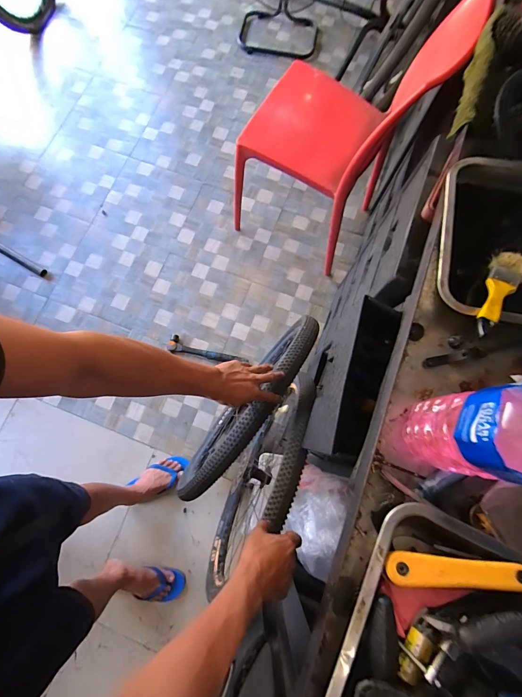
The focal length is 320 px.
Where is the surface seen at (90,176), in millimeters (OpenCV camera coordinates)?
(-809, -810, 1489)

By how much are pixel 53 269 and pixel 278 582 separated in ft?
4.91

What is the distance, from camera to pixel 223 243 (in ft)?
4.86

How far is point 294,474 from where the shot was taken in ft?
2.09

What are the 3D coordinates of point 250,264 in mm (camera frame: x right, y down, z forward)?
(-51, -372, 1439)

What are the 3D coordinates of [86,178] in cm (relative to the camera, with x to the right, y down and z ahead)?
(-82.9, -80.1, 149.0)

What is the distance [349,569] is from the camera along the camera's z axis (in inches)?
15.78

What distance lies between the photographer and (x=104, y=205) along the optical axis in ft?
4.79

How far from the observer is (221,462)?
68.0 centimetres

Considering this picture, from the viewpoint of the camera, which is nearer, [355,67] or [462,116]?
[462,116]

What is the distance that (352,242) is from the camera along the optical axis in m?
1.51

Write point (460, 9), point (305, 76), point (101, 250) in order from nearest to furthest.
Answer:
point (460, 9) → point (305, 76) → point (101, 250)

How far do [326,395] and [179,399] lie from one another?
0.81m

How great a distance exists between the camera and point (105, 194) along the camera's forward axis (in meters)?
1.50

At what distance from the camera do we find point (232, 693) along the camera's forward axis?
58.1 centimetres

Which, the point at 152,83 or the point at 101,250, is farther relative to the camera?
the point at 152,83

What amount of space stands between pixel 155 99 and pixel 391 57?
1.11 m

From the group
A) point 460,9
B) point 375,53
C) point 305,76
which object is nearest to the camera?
point 460,9

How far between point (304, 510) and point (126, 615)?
28.70 inches

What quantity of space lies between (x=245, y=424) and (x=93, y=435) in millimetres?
881

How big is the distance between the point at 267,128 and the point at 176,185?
1.842 ft

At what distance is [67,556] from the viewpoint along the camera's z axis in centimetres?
107.4
